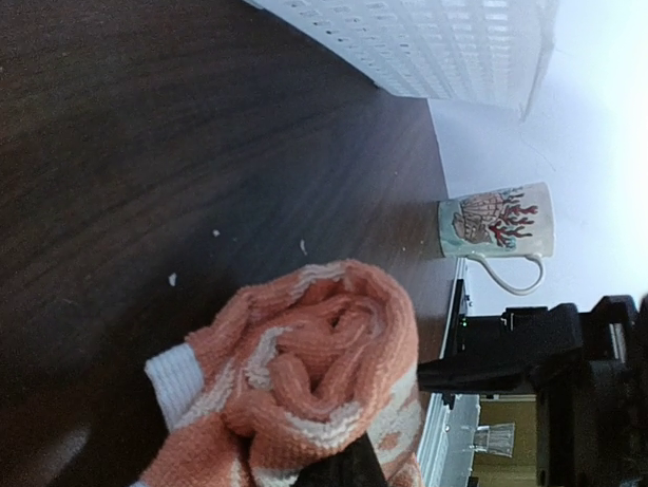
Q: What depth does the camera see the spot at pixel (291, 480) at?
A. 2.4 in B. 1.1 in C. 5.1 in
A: A. 2.4 in
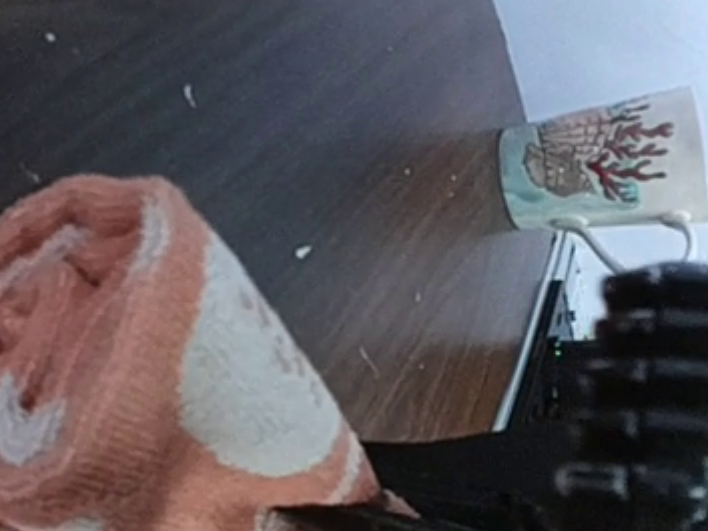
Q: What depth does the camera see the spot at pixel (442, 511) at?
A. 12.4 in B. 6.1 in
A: B. 6.1 in
